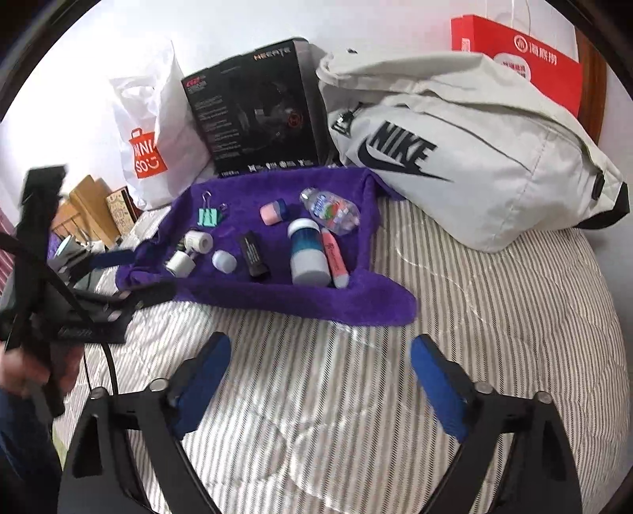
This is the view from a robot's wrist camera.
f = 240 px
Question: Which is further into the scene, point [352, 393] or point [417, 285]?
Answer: point [417, 285]

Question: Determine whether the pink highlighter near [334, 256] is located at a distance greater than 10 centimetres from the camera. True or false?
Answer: True.

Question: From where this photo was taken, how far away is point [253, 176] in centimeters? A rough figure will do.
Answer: 36

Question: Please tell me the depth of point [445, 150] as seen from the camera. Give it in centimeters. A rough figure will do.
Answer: 20

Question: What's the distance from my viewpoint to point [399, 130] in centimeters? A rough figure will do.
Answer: 23

